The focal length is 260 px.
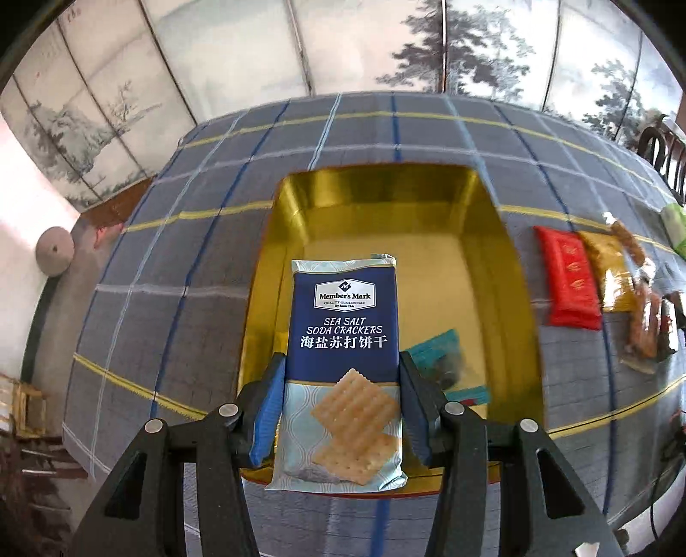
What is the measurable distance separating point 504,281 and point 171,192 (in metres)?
0.45

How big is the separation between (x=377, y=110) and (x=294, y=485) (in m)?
0.48

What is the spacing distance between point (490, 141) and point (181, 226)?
444 millimetres

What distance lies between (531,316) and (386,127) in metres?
0.33

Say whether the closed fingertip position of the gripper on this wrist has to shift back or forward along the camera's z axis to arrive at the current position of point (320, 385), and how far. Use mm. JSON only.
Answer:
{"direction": "back", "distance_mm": 23}

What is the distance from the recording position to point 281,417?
10.3 cm

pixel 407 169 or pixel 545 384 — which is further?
pixel 407 169

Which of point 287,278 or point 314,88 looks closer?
point 287,278

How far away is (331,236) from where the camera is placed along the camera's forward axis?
0.785ft

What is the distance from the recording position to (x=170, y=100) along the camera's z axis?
2.285ft

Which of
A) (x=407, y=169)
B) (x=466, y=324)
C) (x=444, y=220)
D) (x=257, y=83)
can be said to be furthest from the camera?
(x=257, y=83)

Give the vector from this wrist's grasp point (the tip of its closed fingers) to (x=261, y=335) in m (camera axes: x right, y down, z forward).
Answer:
(-0.053, -0.006, 0.037)

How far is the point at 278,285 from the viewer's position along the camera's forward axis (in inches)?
8.00

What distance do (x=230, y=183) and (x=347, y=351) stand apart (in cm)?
30.3

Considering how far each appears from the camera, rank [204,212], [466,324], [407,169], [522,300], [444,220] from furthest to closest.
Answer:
[204,212]
[444,220]
[407,169]
[466,324]
[522,300]

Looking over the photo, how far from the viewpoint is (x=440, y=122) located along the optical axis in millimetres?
328

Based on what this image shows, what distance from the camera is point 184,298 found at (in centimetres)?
23.2

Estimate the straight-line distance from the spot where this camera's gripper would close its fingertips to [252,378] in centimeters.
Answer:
5.9

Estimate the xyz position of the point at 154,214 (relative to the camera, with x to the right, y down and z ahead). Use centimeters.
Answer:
(-28.8, -11.9, 31.9)

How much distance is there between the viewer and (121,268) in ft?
0.91

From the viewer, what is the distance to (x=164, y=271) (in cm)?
25.6

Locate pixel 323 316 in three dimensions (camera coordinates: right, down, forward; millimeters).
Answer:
(-9, 12, 124)

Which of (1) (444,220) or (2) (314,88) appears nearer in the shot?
(1) (444,220)

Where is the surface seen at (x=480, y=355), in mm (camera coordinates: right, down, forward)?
(102, 47, 171)

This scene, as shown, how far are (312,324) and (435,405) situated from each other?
6.7 cm

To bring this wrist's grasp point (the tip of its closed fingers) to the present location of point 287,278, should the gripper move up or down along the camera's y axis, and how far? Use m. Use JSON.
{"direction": "up", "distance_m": 0.045}

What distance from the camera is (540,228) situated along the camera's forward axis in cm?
21.1
